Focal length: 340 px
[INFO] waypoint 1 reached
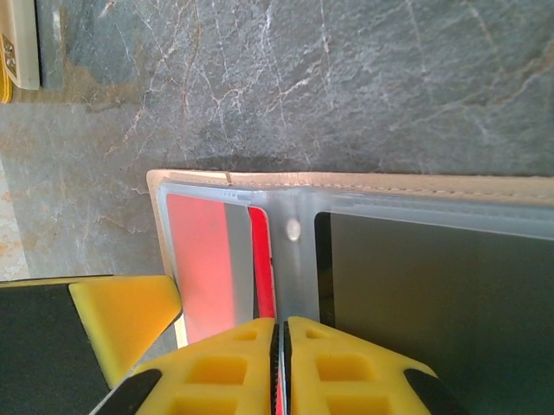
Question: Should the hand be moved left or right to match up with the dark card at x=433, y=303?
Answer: Right

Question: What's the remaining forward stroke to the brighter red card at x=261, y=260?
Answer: 12 millimetres

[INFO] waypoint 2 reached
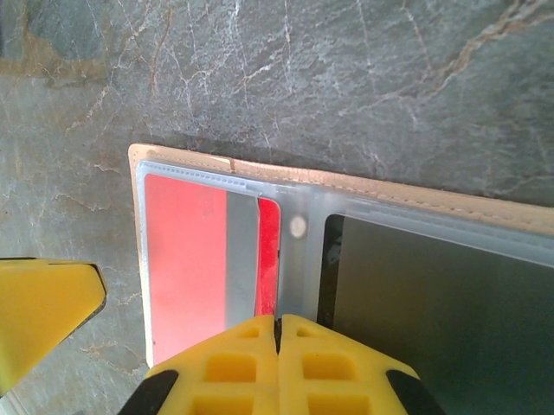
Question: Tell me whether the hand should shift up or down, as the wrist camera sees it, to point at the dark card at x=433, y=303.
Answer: Up

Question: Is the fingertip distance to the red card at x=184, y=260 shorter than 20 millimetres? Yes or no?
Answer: No

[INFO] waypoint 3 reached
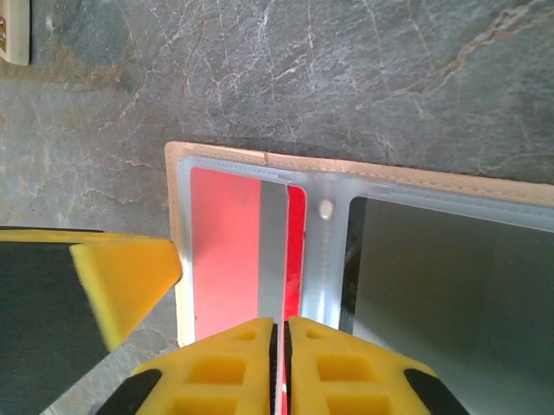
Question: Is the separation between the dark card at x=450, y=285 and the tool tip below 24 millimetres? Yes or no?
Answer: No

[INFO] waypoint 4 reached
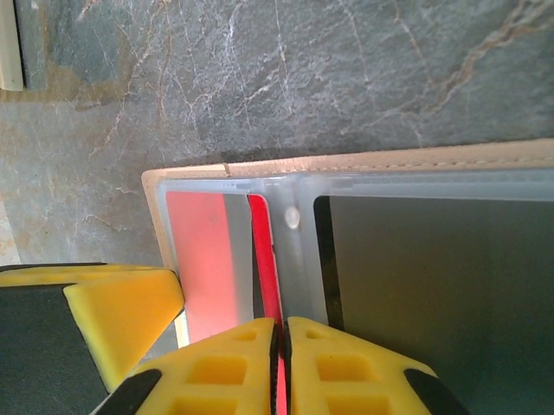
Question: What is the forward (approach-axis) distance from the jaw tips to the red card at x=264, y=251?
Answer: 10 millimetres

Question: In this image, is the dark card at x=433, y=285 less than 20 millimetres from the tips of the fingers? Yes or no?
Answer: No

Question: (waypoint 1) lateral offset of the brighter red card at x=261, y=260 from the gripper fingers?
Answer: Left by 6 millimetres

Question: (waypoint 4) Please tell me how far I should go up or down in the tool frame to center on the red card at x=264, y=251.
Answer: Up by 20 millimetres

